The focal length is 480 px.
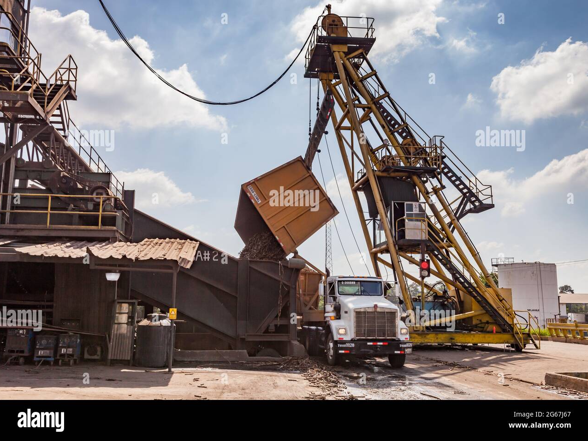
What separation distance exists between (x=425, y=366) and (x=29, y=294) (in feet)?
43.4

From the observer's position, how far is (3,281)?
50.7ft

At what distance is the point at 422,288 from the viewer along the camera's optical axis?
21.0m

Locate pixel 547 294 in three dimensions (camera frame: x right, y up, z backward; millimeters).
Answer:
(31022, -9103, -58232)

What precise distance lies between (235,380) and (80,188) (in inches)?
430

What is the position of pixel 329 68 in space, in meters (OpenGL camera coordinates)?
(1.91, 8.04, -25.26)

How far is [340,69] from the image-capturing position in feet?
77.2

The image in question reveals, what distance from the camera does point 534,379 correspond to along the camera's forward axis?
12.9m

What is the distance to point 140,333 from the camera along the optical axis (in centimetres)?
1365

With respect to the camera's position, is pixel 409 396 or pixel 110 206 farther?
pixel 110 206

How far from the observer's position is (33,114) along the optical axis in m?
15.8

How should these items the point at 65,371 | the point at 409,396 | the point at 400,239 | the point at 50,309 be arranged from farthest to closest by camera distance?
the point at 400,239, the point at 50,309, the point at 65,371, the point at 409,396

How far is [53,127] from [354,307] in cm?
1395

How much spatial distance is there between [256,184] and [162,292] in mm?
5059

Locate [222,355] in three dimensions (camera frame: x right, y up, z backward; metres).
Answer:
(-2.34, -4.41, -15.60)

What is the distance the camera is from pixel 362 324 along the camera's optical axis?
47.6ft

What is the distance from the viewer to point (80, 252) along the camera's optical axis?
42.1ft

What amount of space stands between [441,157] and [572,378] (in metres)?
13.6

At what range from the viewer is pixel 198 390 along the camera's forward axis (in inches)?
395

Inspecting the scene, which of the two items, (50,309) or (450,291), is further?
(450,291)

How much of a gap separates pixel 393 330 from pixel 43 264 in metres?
11.8
